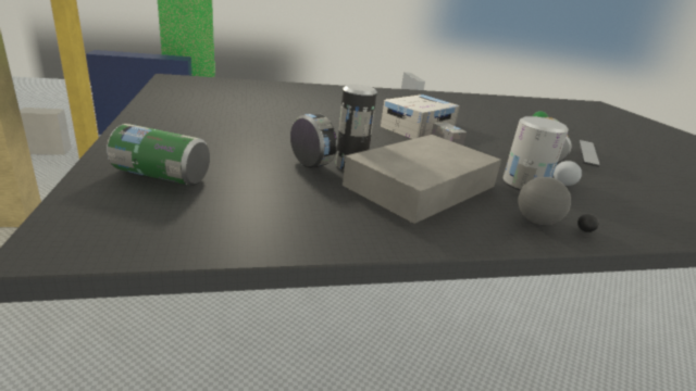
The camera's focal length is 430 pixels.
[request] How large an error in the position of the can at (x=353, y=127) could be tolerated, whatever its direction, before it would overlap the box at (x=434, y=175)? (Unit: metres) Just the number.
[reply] 0.018
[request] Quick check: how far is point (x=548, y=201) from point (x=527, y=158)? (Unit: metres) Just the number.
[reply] 0.136
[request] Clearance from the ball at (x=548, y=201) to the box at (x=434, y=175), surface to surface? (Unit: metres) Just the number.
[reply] 0.066
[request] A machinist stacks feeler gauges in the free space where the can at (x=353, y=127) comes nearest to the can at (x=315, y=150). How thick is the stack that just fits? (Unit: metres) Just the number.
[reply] 0.008
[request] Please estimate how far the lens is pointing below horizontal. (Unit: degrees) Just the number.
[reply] 26
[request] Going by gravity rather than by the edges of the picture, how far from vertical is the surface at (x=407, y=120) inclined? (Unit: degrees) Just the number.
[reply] 0
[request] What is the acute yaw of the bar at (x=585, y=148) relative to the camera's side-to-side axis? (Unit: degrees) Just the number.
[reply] 66
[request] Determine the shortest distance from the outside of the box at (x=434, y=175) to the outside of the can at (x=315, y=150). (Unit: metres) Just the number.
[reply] 0.043
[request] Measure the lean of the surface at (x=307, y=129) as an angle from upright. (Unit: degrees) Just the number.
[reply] 0
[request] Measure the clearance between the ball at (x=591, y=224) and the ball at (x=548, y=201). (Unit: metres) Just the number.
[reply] 0.021
